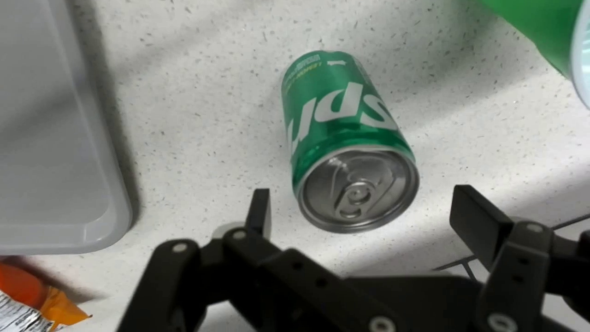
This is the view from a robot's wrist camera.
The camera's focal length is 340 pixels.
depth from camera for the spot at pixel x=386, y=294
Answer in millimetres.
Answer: 88 mm.
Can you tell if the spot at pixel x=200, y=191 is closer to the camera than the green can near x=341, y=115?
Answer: No.
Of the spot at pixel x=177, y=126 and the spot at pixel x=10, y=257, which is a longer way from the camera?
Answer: The spot at pixel x=10, y=257.
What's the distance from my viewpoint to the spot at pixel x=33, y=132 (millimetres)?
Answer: 228 mm.
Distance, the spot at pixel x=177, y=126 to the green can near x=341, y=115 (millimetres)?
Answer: 138 mm.
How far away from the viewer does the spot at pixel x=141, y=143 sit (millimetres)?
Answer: 243 mm.
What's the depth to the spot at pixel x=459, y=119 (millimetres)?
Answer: 255 mm.
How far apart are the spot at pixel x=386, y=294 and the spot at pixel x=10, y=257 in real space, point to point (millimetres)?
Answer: 358 mm.
